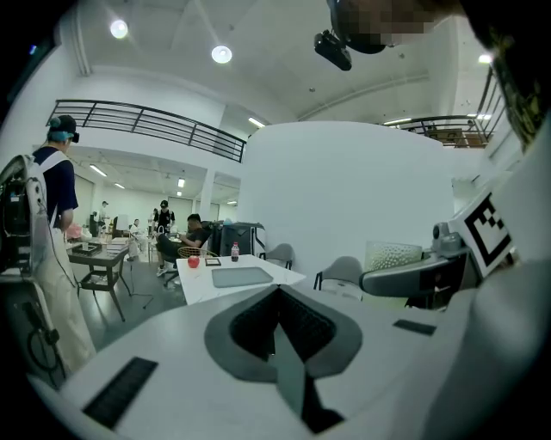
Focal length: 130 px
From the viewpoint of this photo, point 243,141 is 357.4 centimeters away.
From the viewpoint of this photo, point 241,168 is 348.9 centimeters away.
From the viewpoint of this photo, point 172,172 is 328.0 centimeters away.
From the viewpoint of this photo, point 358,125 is 132.9 centimeters away.
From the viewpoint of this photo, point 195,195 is 587.1 centimeters away.
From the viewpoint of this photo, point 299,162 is 201.6 centimeters away.
